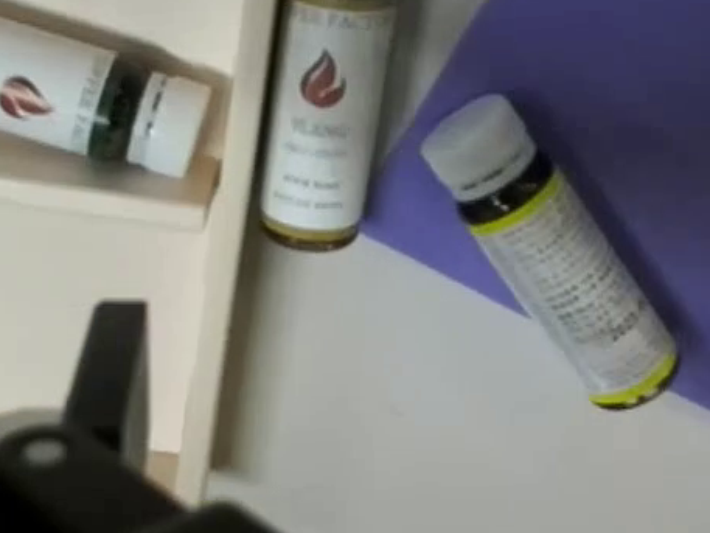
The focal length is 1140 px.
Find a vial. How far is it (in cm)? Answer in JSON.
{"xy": [533, 227], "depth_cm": 24.4}
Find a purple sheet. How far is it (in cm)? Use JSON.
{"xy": [693, 38], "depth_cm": 24.6}
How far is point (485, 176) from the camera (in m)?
0.24
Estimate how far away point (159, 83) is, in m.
0.25
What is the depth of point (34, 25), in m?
0.26
